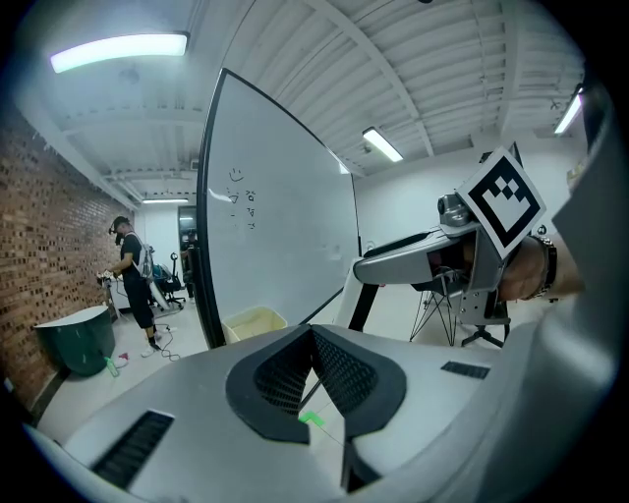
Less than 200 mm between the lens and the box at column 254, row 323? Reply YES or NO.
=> NO
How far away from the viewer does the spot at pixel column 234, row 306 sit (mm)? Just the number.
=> 317
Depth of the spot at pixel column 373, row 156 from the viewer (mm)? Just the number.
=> 2977
